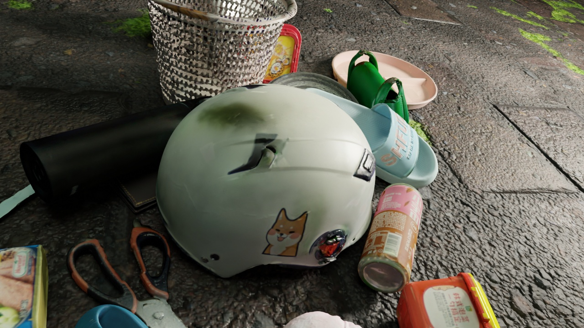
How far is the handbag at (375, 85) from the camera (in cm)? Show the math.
Opposite edges: (349, 63), (408, 120)
Physical size parallel to the image plane: about 14.3 cm
Apparent size = sqrt((408 - 349)^2 + (120 - 63)^2) = 82 px
Focal length: about 420 px
Distance = focal length * physical size / apparent size = 420 * 14.3 / 82 = 73.2 cm
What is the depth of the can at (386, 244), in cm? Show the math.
Opposite edges: (411, 186), (378, 291)
Physical size parallel to the image plane: about 13.6 cm
Apparent size = sqrt((411 - 378)^2 + (291 - 186)^2) = 110 px
Distance = focal length * physical size / apparent size = 420 * 13.6 / 110 = 51.9 cm
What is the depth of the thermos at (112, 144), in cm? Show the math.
Opposite edges: (19, 149), (205, 99)
Physical size parallel to the image plane: about 23.3 cm
Apparent size = sqrt((205 - 19)^2 + (149 - 99)^2) = 193 px
Distance = focal length * physical size / apparent size = 420 * 23.3 / 193 = 50.7 cm
